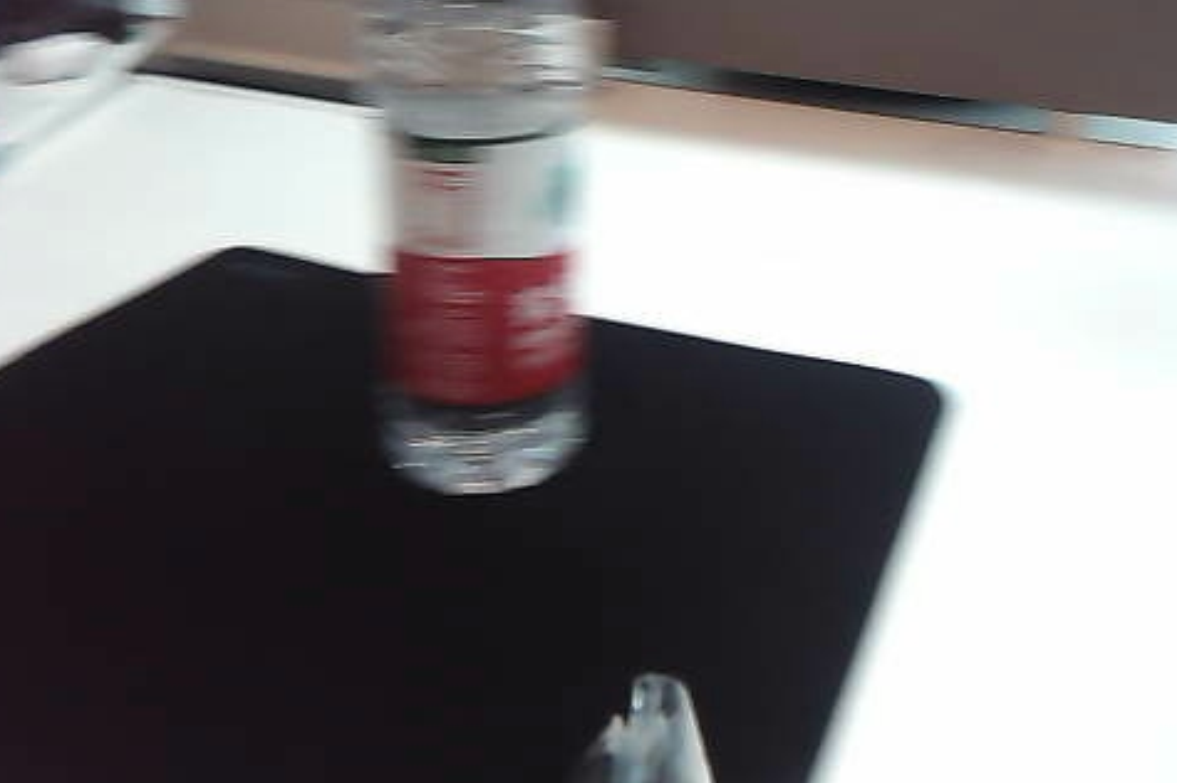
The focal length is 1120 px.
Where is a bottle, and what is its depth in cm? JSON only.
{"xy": [476, 70], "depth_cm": 32.0}
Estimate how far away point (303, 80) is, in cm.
81.6
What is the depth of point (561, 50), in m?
0.334
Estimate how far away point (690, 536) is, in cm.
36.6
